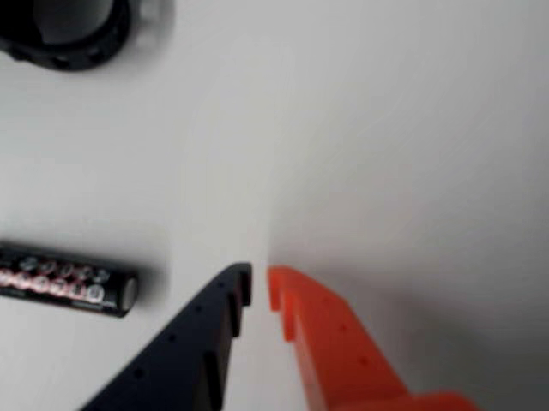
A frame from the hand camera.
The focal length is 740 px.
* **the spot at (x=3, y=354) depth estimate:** 125 mm
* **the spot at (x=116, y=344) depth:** 123 mm
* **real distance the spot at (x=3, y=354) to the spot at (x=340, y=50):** 76 mm
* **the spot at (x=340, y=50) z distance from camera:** 122 mm
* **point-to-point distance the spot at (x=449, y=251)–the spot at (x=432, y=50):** 33 mm
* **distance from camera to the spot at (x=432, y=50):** 122 mm
